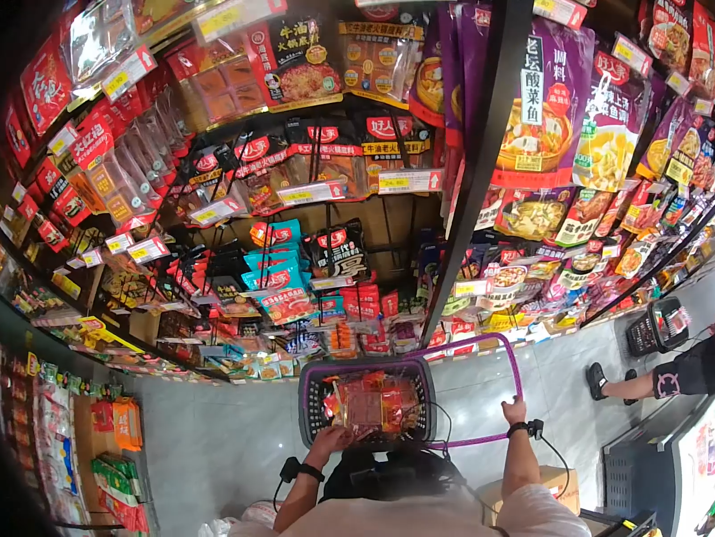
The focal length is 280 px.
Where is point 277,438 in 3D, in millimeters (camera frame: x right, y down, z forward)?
(-515, 1016, 1395)

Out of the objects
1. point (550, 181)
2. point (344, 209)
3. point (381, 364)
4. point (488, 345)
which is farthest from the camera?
point (488, 345)

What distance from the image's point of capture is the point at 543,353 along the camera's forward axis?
1.436 meters

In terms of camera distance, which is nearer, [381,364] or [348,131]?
[348,131]

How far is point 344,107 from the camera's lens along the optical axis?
56.0 cm

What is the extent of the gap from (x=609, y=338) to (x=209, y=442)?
2878 mm

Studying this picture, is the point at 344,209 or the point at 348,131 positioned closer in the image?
the point at 348,131

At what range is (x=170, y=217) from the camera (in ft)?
2.356

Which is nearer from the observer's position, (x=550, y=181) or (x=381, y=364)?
(x=550, y=181)

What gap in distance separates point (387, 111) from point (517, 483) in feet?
2.666

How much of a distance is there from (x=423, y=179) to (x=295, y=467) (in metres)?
0.653

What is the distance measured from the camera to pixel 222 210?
0.411 m

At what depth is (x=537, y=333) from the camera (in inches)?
53.91

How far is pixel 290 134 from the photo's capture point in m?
0.581

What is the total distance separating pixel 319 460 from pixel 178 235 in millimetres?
833

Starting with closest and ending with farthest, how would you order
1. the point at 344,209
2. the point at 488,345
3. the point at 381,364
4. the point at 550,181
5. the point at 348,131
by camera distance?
the point at 550,181
the point at 348,131
the point at 344,209
the point at 381,364
the point at 488,345

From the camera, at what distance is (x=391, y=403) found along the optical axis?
3.596 feet

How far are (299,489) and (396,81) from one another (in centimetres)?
84.5

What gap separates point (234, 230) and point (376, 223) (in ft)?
1.649

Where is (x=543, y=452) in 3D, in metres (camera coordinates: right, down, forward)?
(1.000, 1.031, 1.004)

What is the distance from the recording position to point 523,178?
332mm

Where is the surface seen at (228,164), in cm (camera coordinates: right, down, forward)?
(-32.0, -25.1, 58.4)

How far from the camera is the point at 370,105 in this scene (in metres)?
0.556
